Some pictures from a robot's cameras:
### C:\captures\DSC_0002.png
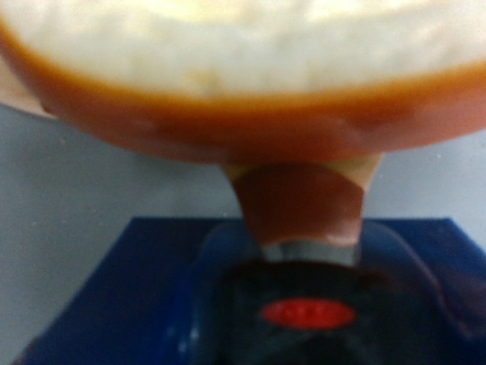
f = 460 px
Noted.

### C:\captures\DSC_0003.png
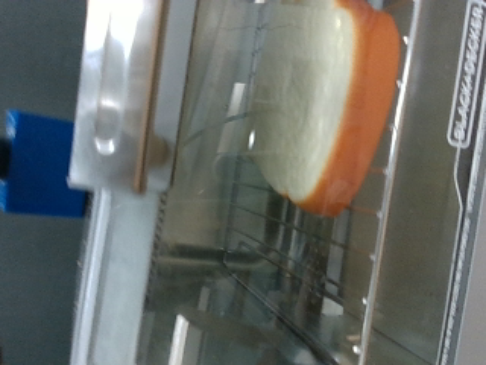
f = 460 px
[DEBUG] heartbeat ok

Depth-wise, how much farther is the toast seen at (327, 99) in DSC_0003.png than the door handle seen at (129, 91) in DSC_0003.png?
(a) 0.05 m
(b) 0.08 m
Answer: (b) 0.08 m
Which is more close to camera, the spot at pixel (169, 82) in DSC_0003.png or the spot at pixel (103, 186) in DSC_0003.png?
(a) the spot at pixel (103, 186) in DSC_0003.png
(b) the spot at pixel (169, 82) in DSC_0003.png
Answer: (a) the spot at pixel (103, 186) in DSC_0003.png
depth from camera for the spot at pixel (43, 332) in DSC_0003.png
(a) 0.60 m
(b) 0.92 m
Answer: (a) 0.60 m
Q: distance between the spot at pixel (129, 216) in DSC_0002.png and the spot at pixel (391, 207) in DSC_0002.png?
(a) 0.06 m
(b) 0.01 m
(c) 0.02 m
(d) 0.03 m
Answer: (a) 0.06 m
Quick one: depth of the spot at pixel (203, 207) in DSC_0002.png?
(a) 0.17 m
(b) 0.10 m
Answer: (b) 0.10 m
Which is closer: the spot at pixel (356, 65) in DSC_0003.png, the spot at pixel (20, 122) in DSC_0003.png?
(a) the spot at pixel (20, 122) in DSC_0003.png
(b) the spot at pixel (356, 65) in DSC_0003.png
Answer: (b) the spot at pixel (356, 65) in DSC_0003.png
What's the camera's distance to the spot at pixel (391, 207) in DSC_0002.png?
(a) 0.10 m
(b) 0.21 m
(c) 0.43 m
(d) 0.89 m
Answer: (a) 0.10 m
